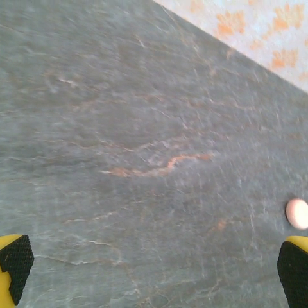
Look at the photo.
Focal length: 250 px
Relative to the camera, is the surface at (x=163, y=156) nearer than the pink case at (x=298, y=213)? Reply YES or NO.
YES
In terms of distance to the camera, which is greater: the surface at (x=16, y=170) or the surface at (x=133, y=55)?
The surface at (x=133, y=55)
Find the distance between the surface at (x=34, y=41) and the camera.
Approximately 30.6 cm
please estimate depth for the surface at (x=67, y=43)
Approximately 32.6 cm
Give an estimate of the distance between the pink case at (x=298, y=213) and the surface at (x=123, y=230).
Approximately 30.2 cm
